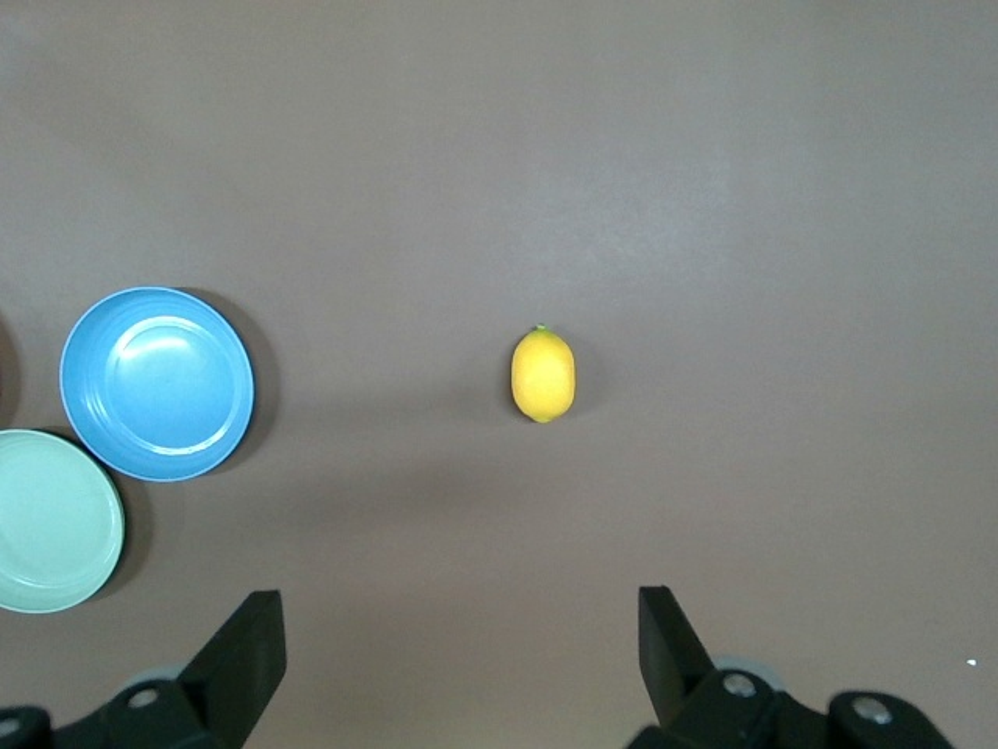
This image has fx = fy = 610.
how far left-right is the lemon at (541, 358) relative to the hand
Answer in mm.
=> 51 mm to the right, more or less.
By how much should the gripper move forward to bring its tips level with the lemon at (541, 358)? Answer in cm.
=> 40.1 cm in the pointing direction.
